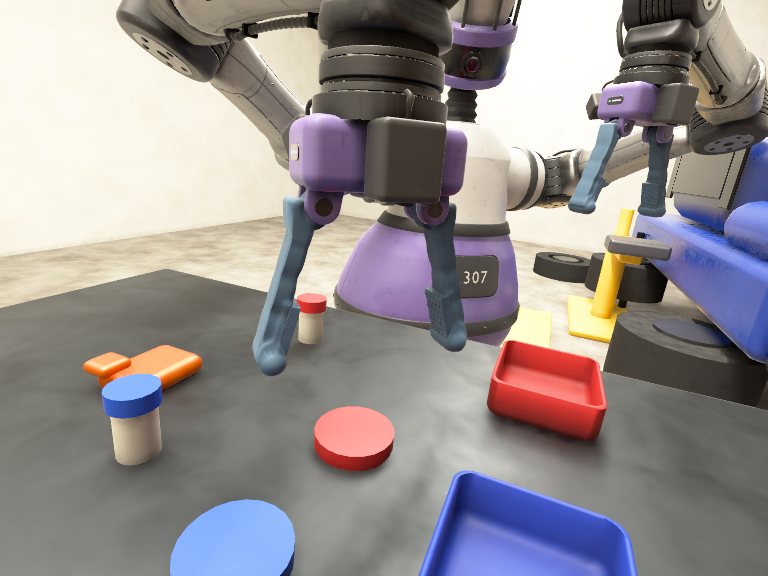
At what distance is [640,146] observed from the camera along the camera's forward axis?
0.72 m

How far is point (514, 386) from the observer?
11.89 inches

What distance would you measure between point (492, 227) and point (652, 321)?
60.17 inches

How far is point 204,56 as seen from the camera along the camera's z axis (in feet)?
1.33

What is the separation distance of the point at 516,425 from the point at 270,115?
0.47 meters

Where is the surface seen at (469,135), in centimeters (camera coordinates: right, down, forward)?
(15.3, -27.3, 73.9)

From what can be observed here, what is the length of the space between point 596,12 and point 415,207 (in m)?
6.67

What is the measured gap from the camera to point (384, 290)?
77.5cm

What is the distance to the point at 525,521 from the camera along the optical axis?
0.679ft

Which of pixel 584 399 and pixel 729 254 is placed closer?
pixel 584 399

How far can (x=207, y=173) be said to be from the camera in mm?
5058

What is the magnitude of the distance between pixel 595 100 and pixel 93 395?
0.60 m

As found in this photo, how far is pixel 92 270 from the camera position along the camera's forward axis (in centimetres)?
317.1

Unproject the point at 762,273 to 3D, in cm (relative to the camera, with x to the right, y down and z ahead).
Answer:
(125.5, -4.8, 137.1)

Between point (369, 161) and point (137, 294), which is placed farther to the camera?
point (137, 294)

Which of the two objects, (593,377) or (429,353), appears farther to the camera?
(429,353)

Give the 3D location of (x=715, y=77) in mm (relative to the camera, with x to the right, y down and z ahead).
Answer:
(399, -253, 497)

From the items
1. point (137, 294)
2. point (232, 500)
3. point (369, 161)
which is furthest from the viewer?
point (137, 294)

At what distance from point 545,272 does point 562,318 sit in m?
1.27

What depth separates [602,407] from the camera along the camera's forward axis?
0.933 feet

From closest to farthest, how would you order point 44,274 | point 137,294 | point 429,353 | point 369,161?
point 369,161 → point 429,353 → point 137,294 → point 44,274

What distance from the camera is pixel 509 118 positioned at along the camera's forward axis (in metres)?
5.94

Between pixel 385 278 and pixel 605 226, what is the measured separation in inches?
235.49
